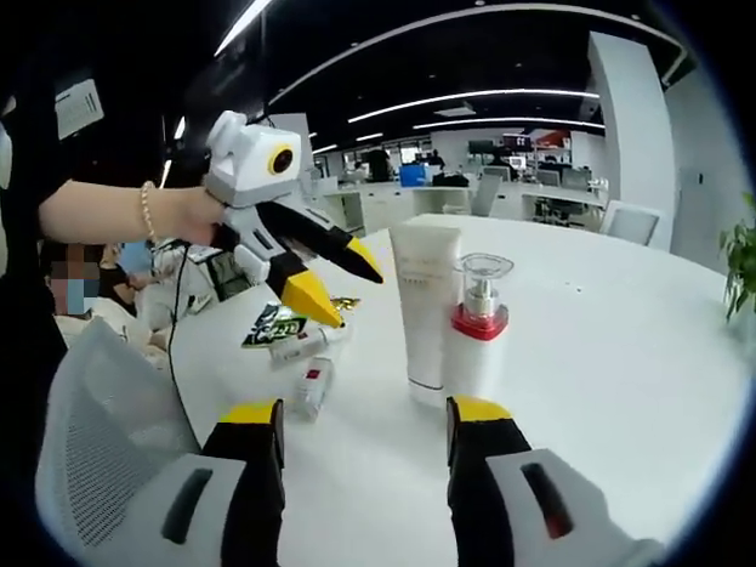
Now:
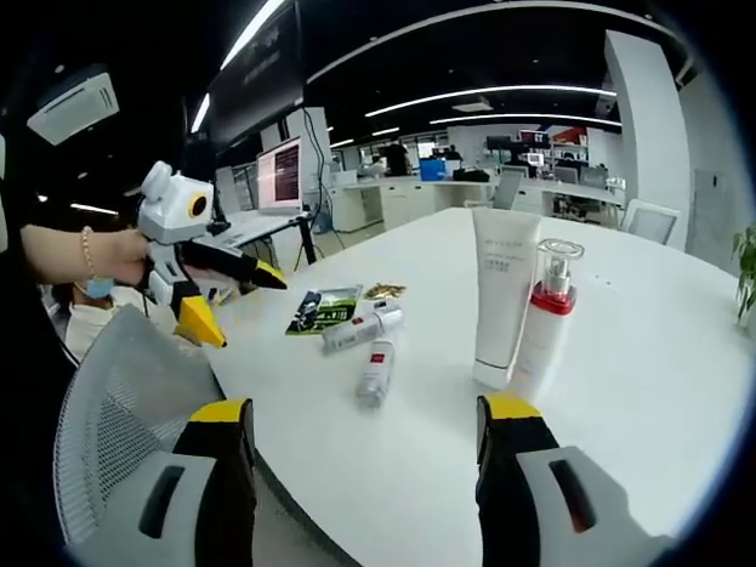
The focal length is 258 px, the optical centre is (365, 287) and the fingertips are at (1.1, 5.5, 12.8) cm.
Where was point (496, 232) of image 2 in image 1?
[413, 249]
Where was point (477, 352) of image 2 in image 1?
[409, 372]
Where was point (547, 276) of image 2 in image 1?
[468, 297]
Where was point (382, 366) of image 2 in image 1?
[316, 382]
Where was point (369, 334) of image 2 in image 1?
[311, 349]
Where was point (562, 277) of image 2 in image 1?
[486, 298]
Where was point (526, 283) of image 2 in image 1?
[446, 304]
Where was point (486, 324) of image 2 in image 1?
[411, 345]
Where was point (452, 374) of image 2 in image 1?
[391, 391]
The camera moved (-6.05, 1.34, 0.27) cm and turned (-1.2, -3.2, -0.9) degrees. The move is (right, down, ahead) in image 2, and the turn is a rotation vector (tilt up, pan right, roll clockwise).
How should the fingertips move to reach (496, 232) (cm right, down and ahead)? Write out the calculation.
Same point in image 1: (413, 249)
Lens distortion: too large to triangulate
Depth by eye ≈ 18.9 cm
Right of the camera ≈ 10.9 cm
Down from the camera ≈ -4.6 cm
Offset = (right, down, depth) - fingertips = (10.9, -4.6, 18.9) - (1.1, 5.5, 12.8) = (9.8, -10.1, 6.1) cm
Between the fingers? no
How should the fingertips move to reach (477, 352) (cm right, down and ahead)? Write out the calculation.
Same point in image 1: (409, 372)
Lens distortion: too large to triangulate
Depth by eye ≈ 24.9 cm
Right of the camera ≈ 11.9 cm
Down from the camera ≈ 6.9 cm
Offset = (right, down, depth) - fingertips = (11.9, 6.9, 24.9) - (1.1, 5.5, 12.8) = (10.8, 1.4, 12.1) cm
Between the fingers? no
